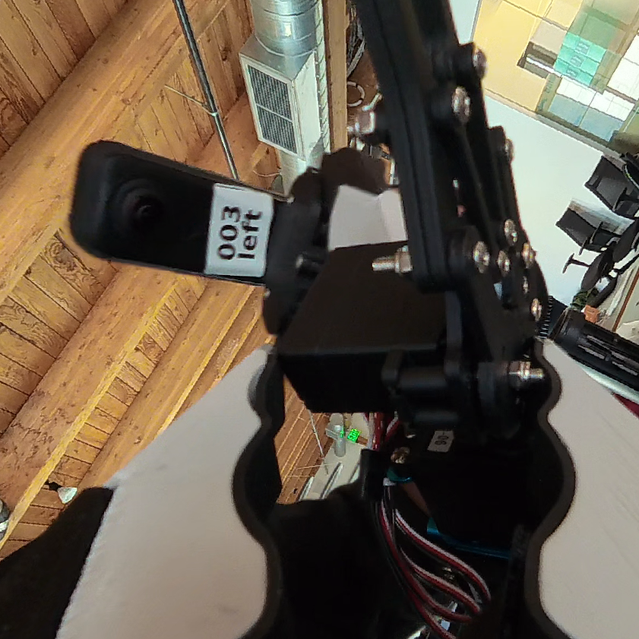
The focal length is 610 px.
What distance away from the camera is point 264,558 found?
0.08 metres

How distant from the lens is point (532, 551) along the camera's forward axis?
2.87 inches

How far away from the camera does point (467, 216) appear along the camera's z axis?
0.11 metres

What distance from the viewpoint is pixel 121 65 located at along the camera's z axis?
309.1 centimetres

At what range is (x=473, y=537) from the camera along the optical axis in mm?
178

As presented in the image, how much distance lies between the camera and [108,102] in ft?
9.93
